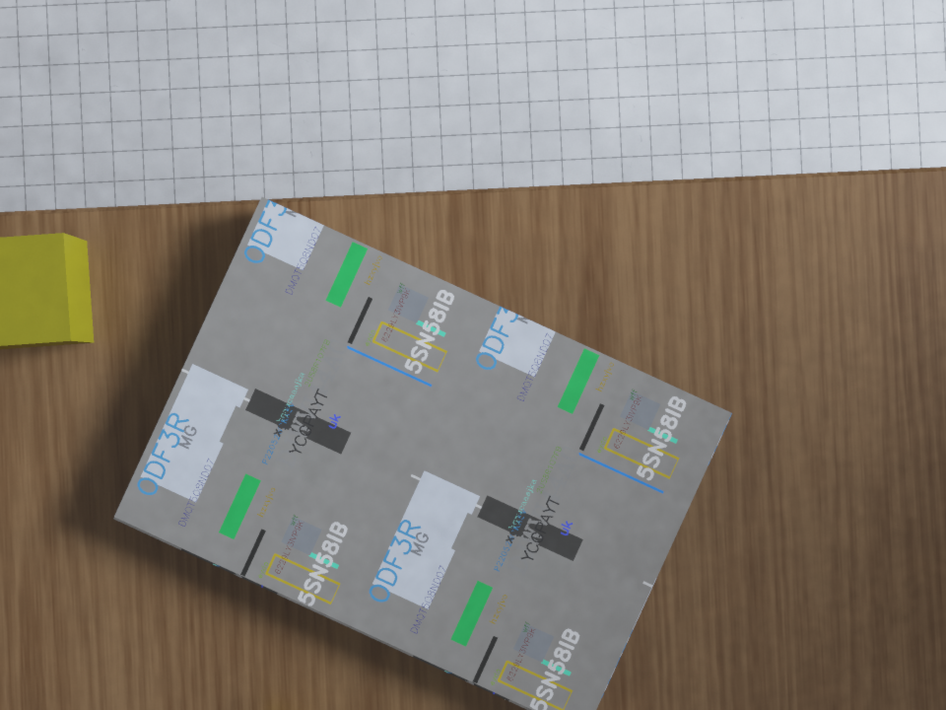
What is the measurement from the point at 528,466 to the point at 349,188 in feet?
2.302

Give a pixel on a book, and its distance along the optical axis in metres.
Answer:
(422,464), 0.703 metres

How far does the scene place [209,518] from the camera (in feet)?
2.305

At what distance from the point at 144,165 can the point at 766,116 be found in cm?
48.1

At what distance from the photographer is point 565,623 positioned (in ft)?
2.303

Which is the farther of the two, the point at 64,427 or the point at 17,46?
the point at 17,46

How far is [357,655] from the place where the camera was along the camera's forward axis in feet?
2.392

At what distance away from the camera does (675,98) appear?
137.3 centimetres

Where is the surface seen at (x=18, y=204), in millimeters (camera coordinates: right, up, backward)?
(-351, 116, -1373)

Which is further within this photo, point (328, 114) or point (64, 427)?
point (328, 114)

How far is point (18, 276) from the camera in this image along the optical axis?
2.259 ft

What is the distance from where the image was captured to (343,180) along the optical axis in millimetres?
1373

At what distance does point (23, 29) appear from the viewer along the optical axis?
1.374m

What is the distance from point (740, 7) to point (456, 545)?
78.4 cm

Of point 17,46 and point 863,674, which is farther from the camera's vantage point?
point 17,46

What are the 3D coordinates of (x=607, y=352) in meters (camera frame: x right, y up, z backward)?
(0.055, 0.001, -0.730)

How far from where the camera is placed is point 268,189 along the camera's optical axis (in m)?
1.373

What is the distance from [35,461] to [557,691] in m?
0.232
